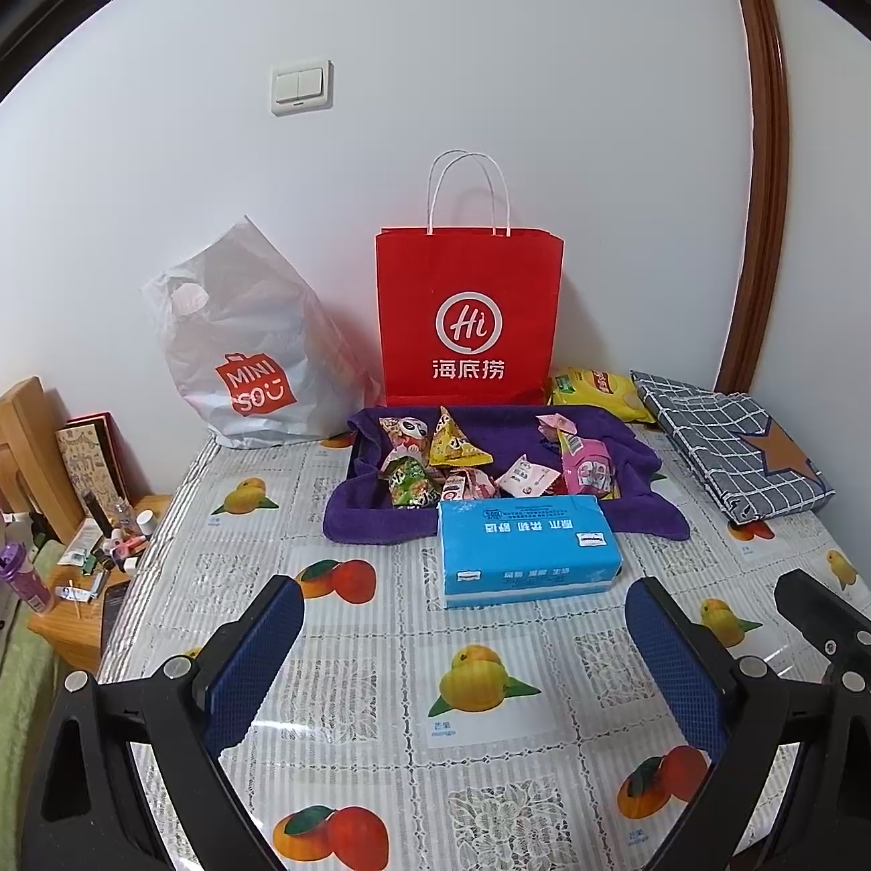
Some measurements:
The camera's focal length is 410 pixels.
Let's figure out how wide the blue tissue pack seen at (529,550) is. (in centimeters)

9.4

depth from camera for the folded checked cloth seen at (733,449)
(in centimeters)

53.8

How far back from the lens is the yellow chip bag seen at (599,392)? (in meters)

0.610

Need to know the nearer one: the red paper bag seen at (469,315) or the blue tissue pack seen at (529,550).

blue tissue pack

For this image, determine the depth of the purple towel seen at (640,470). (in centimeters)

47.0

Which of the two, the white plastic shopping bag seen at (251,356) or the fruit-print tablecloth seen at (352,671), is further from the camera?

white plastic shopping bag

